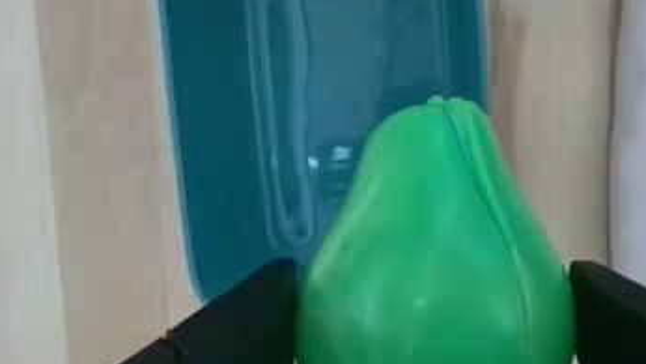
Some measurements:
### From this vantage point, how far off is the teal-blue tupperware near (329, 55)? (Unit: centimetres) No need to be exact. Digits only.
24

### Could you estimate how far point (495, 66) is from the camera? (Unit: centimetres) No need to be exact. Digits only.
24

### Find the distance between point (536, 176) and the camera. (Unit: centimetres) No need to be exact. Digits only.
24

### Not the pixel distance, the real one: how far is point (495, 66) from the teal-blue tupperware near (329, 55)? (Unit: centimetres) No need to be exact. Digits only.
7

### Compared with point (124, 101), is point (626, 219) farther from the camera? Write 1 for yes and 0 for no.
0

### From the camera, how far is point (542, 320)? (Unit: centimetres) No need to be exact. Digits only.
9

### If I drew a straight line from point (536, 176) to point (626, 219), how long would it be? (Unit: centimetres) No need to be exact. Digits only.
4

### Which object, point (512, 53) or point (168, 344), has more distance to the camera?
point (512, 53)

